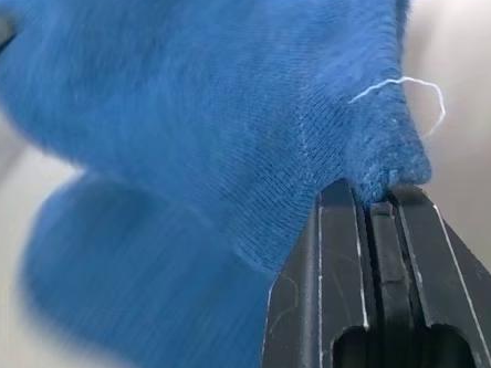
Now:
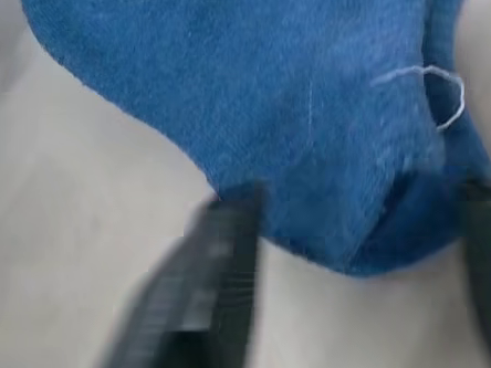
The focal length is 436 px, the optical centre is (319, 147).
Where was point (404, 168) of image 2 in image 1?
moved
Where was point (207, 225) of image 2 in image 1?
on the gripper
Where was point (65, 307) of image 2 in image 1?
out of view
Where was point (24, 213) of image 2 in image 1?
out of view
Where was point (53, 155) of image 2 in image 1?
out of view
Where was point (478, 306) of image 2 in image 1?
on the gripper
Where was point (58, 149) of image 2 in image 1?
out of view
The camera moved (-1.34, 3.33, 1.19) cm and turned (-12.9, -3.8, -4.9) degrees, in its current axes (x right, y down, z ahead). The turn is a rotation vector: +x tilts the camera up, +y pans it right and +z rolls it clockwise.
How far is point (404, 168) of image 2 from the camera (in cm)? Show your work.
In image 1: it moved, so can't triangulate
Depth by eye: about 8.7 cm
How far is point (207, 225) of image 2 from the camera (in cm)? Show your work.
In image 1: it moves with the camera, so can't triangulate
Depth by eye: about 7.8 cm
